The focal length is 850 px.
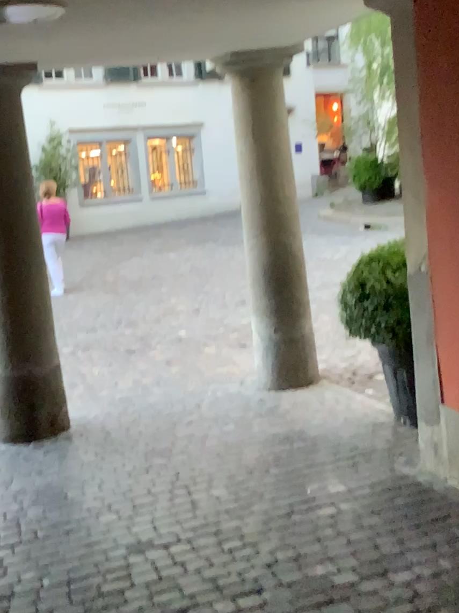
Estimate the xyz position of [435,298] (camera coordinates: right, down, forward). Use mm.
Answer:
(888, -38, 3729)

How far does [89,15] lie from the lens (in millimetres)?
3586

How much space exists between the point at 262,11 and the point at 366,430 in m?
2.22

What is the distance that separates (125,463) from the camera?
4.50m

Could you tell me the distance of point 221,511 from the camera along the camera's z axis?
371 cm

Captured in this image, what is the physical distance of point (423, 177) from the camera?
11.7ft

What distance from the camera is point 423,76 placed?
3431 mm

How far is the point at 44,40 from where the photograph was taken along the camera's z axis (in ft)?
13.2

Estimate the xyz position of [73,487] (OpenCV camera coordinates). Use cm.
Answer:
(-77, 88, 420)

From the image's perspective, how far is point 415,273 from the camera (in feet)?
12.6

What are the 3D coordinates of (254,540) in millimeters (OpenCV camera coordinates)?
(95, 906, 3381)

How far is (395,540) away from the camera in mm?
3260

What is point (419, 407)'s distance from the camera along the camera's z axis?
13.0ft
